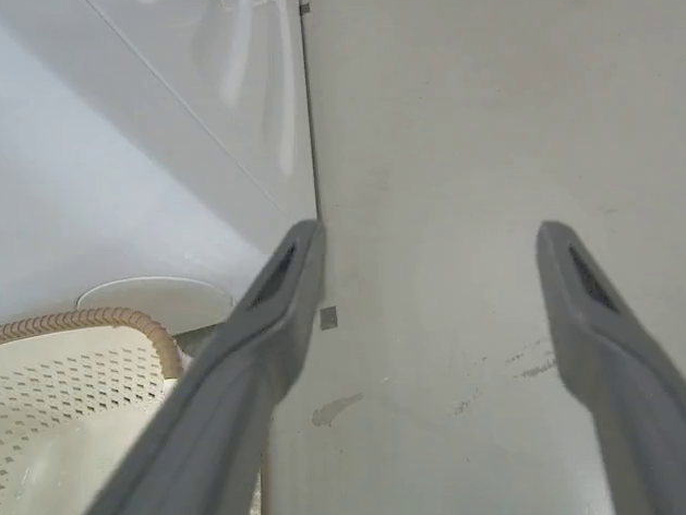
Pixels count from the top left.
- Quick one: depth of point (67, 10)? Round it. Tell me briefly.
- Its depth is about 10 inches.
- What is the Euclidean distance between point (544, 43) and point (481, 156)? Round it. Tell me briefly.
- I get 6 inches.
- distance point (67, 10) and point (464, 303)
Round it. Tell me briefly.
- About 13 inches, straight-line.
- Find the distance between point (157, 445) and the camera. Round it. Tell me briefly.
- I'd say 3 inches.
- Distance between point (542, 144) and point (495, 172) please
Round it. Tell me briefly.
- Approximately 2 inches.
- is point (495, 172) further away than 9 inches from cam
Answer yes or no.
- Yes
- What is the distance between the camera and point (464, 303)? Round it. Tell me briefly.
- The camera is 18 inches from point (464, 303).
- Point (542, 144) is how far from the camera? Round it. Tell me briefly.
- Somewhere near 19 inches.
